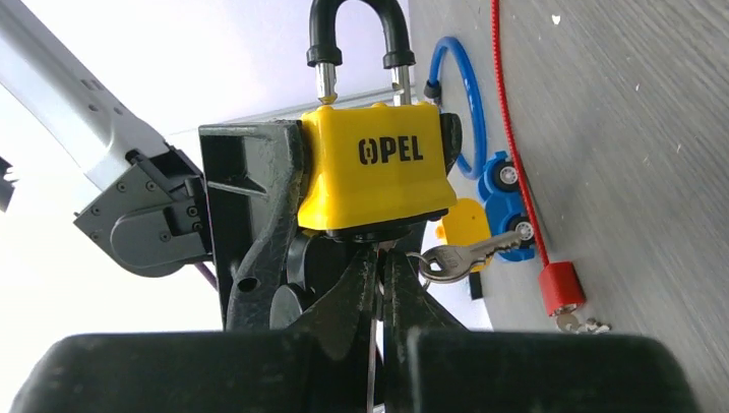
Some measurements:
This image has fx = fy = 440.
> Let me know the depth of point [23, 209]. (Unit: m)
0.915 meters or so.
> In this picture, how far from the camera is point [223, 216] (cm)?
That's 19.0 centimeters.
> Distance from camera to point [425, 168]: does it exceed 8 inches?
no
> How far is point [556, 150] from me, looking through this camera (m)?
Somewhere near 0.287 meters.
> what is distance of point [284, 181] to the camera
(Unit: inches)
5.1 inches or so.
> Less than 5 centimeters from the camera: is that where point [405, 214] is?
no
